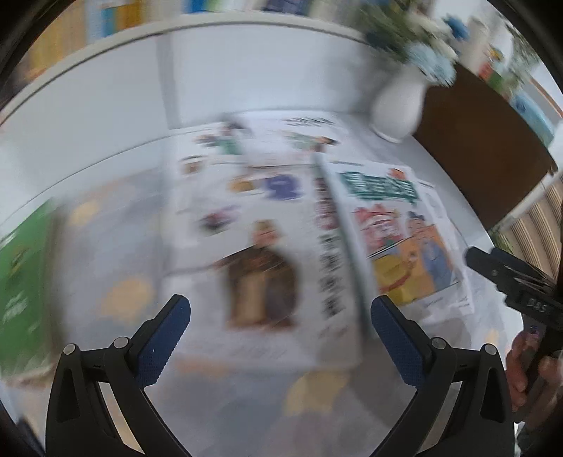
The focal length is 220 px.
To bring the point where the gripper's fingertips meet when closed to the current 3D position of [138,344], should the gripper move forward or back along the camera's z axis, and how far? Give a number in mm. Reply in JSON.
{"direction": "back", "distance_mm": 69}

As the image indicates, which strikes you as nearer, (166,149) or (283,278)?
(283,278)

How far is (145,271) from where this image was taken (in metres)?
0.17

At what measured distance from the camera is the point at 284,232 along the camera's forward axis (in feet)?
0.66

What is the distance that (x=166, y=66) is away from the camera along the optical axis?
0.607 ft

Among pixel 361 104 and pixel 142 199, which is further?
pixel 361 104

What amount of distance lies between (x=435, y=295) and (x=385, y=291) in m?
0.07

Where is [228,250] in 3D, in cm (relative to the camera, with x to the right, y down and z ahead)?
(-4.5, 1.4, 18.6)

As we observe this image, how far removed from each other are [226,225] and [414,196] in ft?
0.80

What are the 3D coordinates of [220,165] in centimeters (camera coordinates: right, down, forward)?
(-7.1, -8.3, 24.1)

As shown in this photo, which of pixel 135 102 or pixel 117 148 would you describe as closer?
pixel 135 102

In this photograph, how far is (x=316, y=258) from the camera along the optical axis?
0.19m

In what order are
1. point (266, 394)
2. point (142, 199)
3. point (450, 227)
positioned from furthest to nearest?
point (450, 227) → point (142, 199) → point (266, 394)

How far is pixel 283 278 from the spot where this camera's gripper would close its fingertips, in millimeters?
49

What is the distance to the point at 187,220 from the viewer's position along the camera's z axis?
0.652ft

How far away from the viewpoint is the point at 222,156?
0.819 ft

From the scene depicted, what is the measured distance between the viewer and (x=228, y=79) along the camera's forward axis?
0.24m

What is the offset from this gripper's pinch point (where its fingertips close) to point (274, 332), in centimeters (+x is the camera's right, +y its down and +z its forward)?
(-0.4, 4.2, 2.7)

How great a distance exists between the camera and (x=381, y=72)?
303 millimetres

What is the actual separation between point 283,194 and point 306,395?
0.630 ft

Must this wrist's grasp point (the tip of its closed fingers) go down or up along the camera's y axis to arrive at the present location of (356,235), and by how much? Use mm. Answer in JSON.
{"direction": "up", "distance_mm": 34}

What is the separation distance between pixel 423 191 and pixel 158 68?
15.99 inches

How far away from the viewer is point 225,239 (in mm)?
191

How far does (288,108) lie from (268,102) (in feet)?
0.14

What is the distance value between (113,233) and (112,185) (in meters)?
0.09

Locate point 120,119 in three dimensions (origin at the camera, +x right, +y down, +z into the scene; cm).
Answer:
(-22.3, -16.1, 20.9)

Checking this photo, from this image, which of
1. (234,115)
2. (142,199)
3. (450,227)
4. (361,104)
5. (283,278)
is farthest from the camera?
(361,104)
